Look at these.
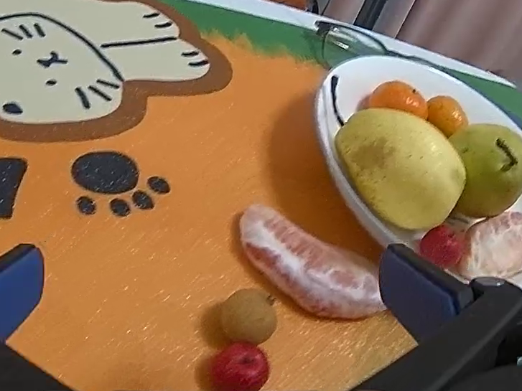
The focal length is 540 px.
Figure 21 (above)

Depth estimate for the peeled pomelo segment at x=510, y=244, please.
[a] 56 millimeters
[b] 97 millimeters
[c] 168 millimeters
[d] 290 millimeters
[d]
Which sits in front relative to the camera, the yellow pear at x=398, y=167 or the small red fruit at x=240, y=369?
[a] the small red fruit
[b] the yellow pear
[a]
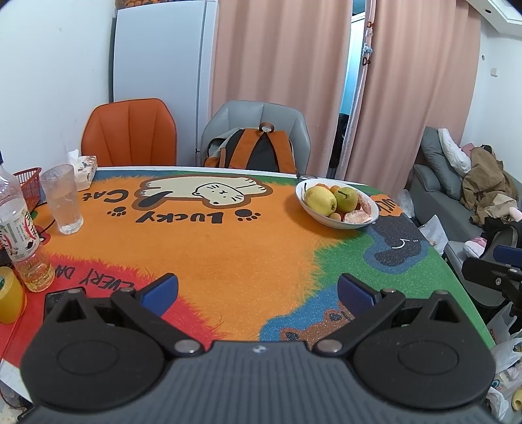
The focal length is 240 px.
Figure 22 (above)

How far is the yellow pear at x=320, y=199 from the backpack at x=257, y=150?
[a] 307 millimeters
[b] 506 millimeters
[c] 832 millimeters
[b]
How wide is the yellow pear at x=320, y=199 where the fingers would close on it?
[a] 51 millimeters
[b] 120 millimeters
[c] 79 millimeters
[c]
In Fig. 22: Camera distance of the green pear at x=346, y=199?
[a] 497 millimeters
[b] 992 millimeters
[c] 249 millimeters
[a]
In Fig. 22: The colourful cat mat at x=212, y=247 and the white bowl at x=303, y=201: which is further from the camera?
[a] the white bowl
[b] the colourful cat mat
[a]
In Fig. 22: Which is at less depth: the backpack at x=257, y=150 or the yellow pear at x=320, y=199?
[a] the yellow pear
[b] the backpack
[a]
